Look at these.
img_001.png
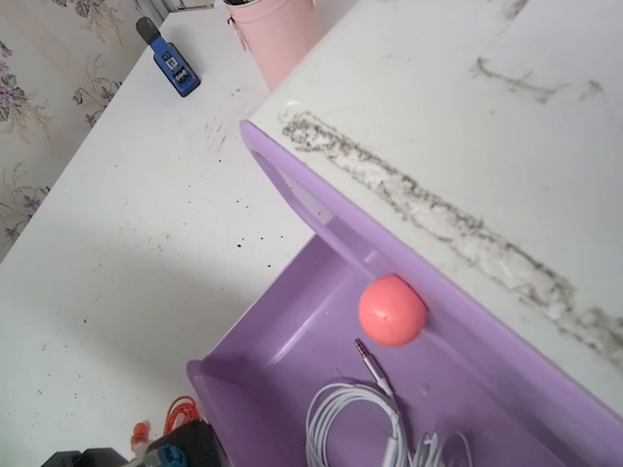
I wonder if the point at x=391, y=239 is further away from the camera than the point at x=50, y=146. no
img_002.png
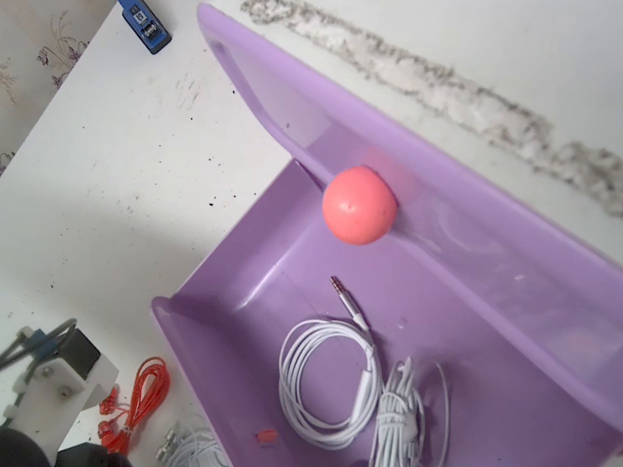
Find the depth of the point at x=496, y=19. 0.097 meters
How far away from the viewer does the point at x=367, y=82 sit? 0.104 meters
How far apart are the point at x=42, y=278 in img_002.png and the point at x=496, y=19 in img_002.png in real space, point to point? 0.527 meters
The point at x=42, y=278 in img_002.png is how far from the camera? 0.473 meters
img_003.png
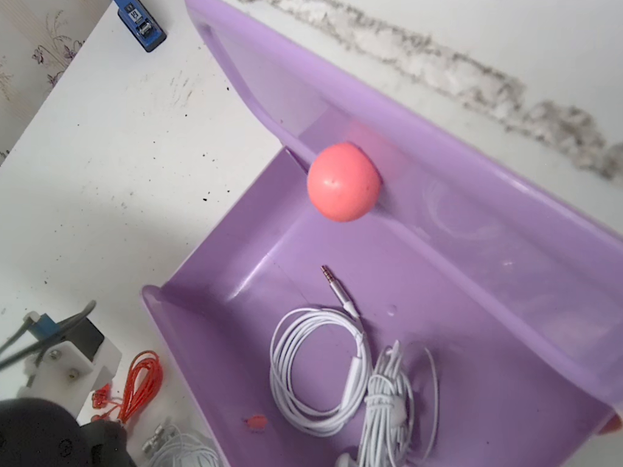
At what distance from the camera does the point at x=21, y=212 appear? 0.541 meters
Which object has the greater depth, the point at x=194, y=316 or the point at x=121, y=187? the point at x=121, y=187
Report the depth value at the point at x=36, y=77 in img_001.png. 0.674 meters
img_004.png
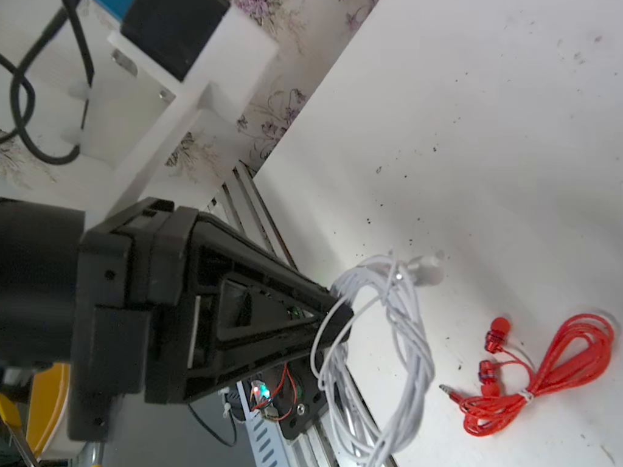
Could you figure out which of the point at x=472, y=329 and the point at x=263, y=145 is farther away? the point at x=263, y=145
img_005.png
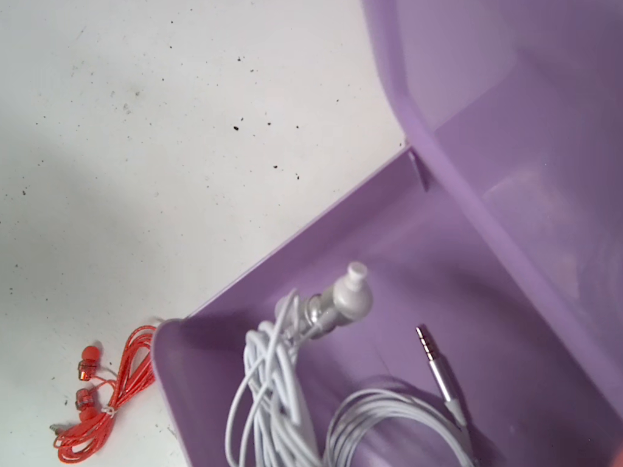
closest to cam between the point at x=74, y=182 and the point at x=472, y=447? the point at x=472, y=447
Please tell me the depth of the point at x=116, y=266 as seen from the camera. 0.321 meters
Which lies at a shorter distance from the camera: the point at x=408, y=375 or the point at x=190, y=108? the point at x=408, y=375
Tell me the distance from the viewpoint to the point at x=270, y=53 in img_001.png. 0.497 meters
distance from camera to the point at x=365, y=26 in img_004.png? 0.539 meters
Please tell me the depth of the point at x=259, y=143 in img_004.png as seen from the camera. 0.640 meters
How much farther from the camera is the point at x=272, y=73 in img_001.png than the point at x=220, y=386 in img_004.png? 0.362 meters
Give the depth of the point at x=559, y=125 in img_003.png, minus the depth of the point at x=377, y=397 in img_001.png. -0.160 meters
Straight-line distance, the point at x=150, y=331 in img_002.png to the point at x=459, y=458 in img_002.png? 0.297 meters
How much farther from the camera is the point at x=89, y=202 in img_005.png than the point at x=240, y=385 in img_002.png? 0.120 meters
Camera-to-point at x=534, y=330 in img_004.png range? 0.263 meters
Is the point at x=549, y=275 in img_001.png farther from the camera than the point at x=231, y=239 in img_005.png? no
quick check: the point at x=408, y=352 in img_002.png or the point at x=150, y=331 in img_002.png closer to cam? the point at x=408, y=352 in img_002.png
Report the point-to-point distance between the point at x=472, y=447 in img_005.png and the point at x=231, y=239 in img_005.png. 0.203 meters
